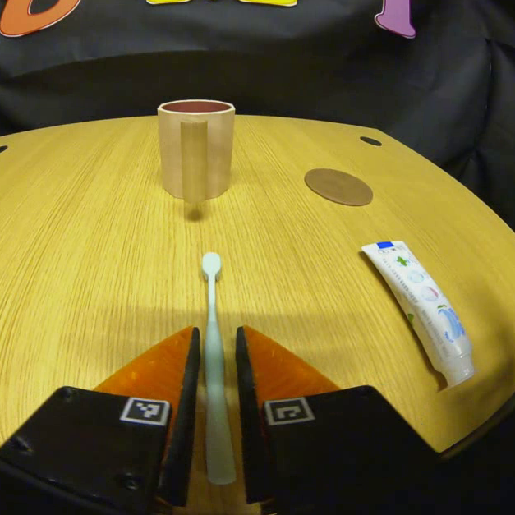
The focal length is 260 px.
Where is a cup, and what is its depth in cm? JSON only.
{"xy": [196, 121], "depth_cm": 20.4}
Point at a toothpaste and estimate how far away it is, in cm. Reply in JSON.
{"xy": [416, 289], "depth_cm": 16.4}
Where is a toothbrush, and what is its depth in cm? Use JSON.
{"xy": [218, 423], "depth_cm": 9.2}
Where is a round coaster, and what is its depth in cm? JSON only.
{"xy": [335, 185], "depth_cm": 30.7}
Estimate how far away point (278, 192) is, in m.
0.29
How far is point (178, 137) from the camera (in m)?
0.22
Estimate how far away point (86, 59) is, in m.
0.41
